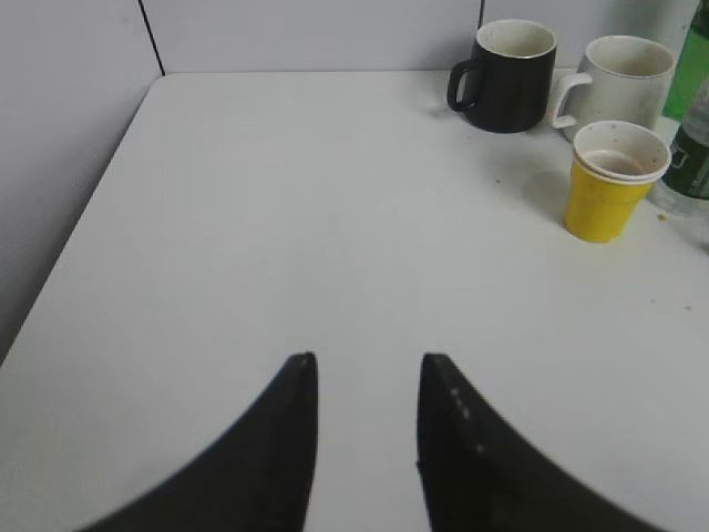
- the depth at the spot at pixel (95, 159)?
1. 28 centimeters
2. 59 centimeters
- 2
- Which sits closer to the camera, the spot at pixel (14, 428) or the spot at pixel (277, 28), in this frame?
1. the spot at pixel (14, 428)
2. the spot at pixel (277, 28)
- 1
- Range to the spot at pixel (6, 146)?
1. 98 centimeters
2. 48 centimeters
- 2
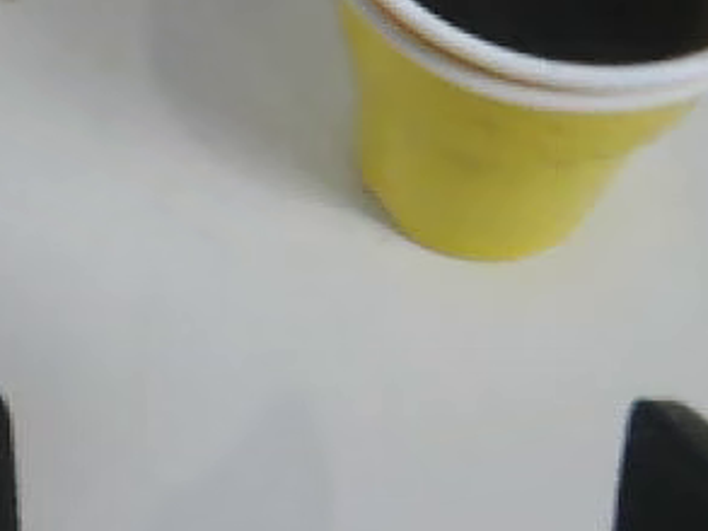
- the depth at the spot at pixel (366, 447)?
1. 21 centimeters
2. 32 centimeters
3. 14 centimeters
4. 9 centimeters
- 1
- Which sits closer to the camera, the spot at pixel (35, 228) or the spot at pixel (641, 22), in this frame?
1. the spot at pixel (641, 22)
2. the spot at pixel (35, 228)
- 1
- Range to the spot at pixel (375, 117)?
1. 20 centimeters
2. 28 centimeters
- 1
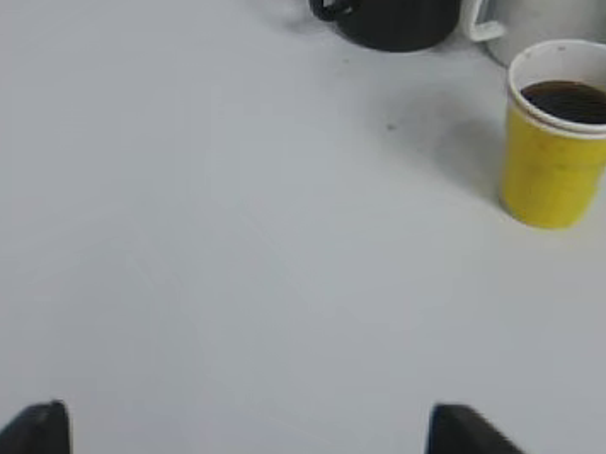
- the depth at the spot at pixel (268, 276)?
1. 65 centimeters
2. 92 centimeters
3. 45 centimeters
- 3
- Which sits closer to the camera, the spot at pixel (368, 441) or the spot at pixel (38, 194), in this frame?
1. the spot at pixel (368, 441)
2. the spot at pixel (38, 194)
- 1
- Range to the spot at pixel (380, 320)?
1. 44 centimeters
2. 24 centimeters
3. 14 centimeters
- 1
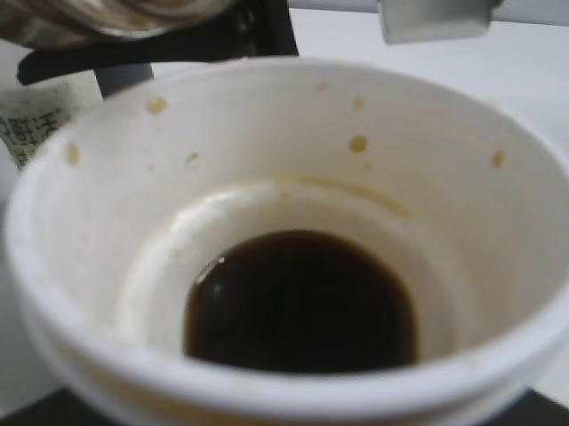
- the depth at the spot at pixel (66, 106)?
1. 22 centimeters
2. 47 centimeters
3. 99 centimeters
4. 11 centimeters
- 1
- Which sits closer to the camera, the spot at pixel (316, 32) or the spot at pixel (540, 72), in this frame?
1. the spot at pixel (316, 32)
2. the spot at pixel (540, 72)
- 2
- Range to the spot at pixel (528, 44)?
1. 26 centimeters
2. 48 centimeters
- 2
